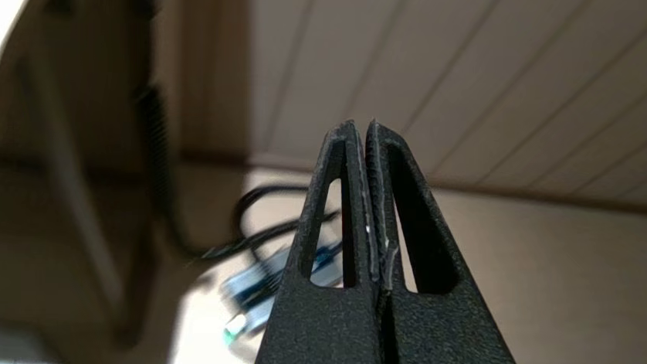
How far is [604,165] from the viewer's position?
1.103m

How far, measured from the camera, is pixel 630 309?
1.178 m

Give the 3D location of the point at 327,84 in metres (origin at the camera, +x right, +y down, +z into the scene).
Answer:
(0.008, -0.168, 0.849)

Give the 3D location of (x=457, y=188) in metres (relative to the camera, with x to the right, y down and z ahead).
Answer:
(0.326, 0.015, 1.213)

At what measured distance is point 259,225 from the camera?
99.5 cm

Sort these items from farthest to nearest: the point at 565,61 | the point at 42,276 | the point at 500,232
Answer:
the point at 500,232 → the point at 42,276 → the point at 565,61

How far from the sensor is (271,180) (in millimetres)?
1039

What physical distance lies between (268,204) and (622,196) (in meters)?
0.886

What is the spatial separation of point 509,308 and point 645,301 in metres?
0.361

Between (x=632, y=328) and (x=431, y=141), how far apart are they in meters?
0.658

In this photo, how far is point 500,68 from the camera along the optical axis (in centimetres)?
81.3

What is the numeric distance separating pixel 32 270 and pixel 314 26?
66.5 centimetres

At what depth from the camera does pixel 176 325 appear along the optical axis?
89.5cm

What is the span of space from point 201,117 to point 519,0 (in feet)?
1.907

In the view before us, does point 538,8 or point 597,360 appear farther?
point 597,360

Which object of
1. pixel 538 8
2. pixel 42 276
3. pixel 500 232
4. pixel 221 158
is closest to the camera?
pixel 538 8

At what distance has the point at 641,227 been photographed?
1286 mm

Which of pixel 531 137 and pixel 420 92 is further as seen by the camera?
pixel 531 137

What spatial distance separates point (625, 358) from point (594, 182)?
0.398m

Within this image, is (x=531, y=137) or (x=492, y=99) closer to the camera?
(x=492, y=99)

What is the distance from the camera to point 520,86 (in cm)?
85.5

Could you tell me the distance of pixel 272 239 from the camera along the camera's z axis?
3.194 ft

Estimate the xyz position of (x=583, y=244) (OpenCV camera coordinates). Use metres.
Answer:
(0.638, 0.152, 1.228)
